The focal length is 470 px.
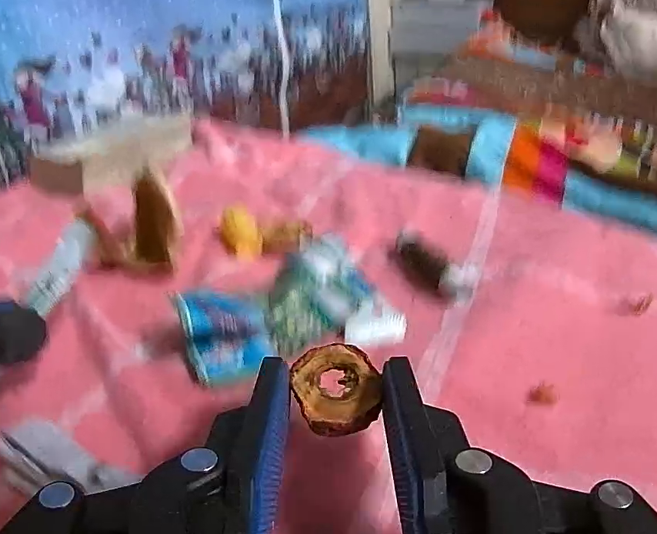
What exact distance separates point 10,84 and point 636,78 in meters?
1.797

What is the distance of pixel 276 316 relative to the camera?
6.38 inches

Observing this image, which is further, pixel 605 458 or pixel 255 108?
pixel 255 108

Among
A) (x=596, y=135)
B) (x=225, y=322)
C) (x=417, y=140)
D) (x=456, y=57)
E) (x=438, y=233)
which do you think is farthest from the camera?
(x=456, y=57)

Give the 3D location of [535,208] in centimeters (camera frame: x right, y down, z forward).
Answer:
(12.2, -3.4, 26.0)

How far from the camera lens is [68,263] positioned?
150mm

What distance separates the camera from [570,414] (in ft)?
0.432

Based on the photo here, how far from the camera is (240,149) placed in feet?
1.207

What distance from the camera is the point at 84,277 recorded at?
218 millimetres

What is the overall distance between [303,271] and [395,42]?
2100 mm

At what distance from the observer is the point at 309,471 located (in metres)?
0.122

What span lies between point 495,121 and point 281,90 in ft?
2.691

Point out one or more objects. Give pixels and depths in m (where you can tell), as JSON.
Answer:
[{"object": "dried ring", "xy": [335, 390]}, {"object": "tissue", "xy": [49, 451], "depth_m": 0.112}]

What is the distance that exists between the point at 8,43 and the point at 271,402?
2.651ft

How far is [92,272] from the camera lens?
8.73 inches

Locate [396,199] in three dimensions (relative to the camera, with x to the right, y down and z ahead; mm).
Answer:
(40, -39, 275)

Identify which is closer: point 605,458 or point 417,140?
point 605,458

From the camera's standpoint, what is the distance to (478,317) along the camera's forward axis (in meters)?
0.175
